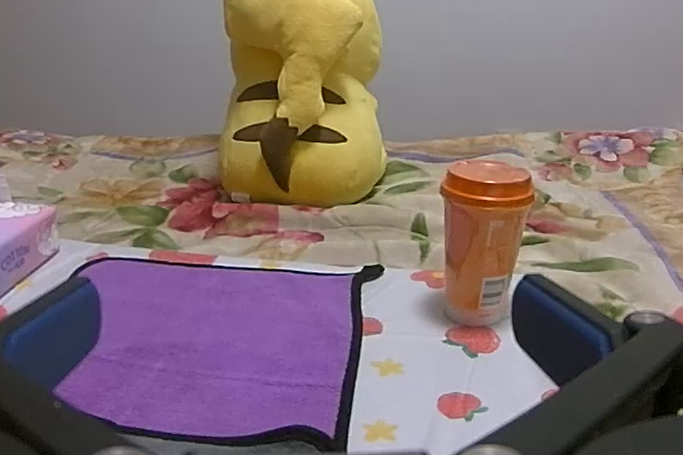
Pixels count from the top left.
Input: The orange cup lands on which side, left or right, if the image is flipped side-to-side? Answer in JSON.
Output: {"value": "left"}
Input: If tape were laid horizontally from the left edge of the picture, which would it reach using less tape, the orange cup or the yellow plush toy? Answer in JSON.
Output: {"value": "the yellow plush toy"}
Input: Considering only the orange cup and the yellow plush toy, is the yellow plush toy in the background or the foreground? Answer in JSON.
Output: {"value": "the background"}
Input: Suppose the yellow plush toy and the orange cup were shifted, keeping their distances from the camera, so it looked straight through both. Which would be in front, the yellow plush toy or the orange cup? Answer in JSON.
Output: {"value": "the orange cup"}
